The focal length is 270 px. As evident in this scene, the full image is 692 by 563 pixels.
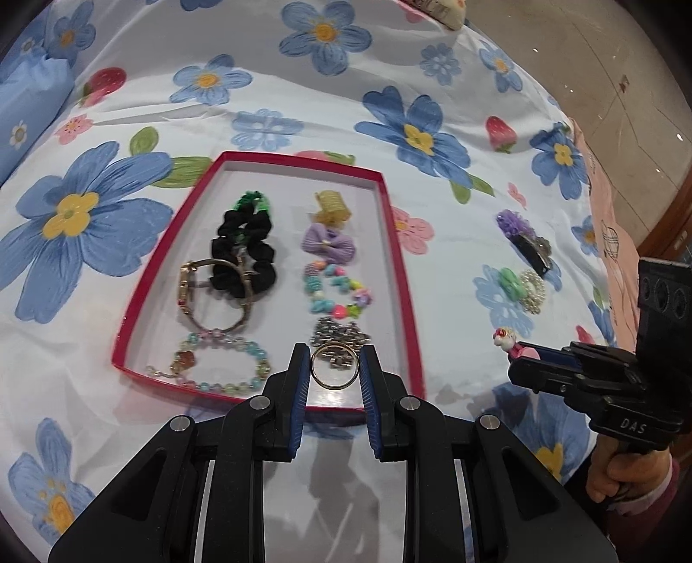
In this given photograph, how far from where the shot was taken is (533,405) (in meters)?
0.18

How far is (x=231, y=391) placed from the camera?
16.0 centimetres

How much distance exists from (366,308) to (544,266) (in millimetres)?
354

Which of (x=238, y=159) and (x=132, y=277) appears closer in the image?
(x=132, y=277)

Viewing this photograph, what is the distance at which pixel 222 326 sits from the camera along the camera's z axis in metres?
0.19

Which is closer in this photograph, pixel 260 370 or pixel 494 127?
pixel 260 370

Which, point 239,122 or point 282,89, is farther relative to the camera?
point 282,89

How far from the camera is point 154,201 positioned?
230 millimetres

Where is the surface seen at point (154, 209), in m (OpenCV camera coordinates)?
(-0.187, -0.079, 0.226)

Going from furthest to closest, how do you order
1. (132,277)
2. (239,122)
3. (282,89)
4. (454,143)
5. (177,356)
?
(454,143), (282,89), (239,122), (132,277), (177,356)

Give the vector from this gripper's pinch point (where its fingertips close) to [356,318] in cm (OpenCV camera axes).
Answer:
(1.9, -0.7, 8.7)

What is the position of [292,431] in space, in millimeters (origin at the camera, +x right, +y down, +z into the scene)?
(-13, 45, 72)

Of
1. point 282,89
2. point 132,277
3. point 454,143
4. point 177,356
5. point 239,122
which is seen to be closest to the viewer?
point 177,356

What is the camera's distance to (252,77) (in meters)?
0.35

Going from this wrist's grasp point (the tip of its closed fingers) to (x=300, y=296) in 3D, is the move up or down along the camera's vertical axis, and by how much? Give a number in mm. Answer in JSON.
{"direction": "up", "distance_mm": 26}

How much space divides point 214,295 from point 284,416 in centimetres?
15.5

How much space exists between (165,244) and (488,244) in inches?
16.10

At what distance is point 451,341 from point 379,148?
0.33 meters

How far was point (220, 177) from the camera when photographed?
0.953ft

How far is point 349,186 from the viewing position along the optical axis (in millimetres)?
336

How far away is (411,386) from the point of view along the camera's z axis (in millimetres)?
175

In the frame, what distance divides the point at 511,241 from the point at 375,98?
0.38 m

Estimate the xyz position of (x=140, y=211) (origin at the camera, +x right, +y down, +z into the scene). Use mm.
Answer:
(-202, -77, 217)

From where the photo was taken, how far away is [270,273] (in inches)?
8.36

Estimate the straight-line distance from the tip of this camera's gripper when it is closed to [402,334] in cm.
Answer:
9.5

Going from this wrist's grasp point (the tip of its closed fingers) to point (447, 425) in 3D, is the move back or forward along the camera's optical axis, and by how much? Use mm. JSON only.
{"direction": "back", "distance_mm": 62}
